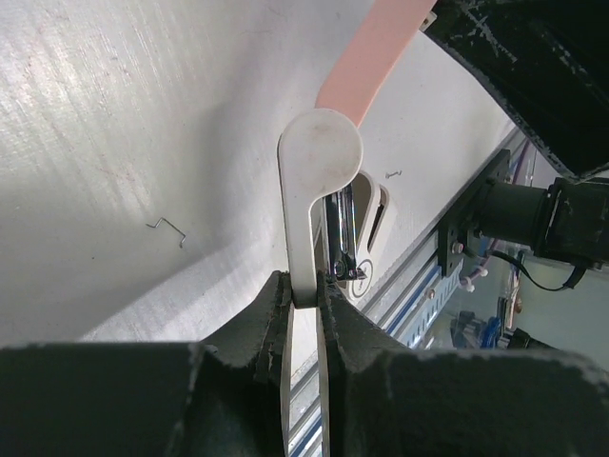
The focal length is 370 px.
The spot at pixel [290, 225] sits 12 centimeters from the camera.
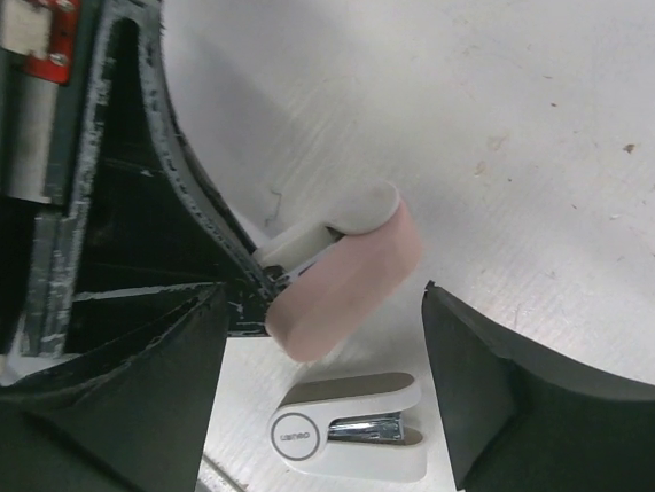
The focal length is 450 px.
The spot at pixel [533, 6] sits 19 centimeters from the camera.
